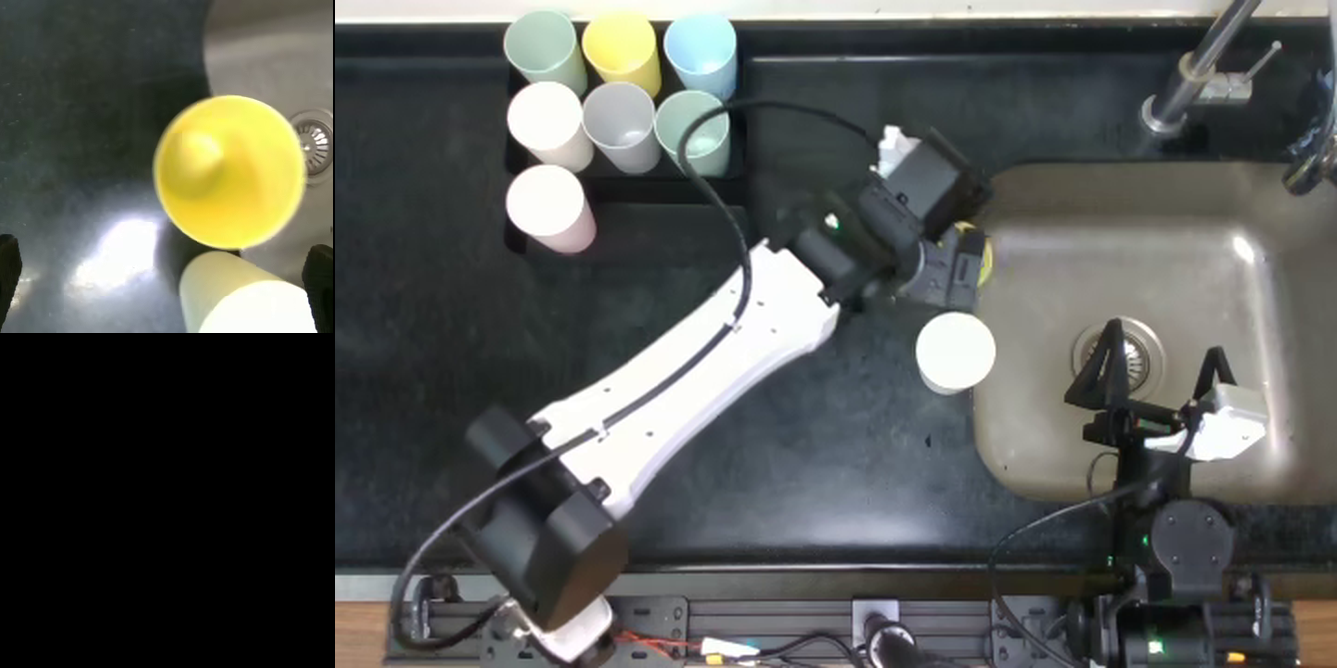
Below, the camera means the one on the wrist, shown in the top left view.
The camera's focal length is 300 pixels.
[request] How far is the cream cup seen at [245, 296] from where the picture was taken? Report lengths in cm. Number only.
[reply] 15.6
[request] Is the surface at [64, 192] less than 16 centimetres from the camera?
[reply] no
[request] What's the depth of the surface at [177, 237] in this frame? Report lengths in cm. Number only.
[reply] 23.9
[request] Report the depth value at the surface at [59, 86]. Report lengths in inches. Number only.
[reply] 8.7
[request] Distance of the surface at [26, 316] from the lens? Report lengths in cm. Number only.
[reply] 21.4
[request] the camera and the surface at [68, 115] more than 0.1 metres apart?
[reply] yes
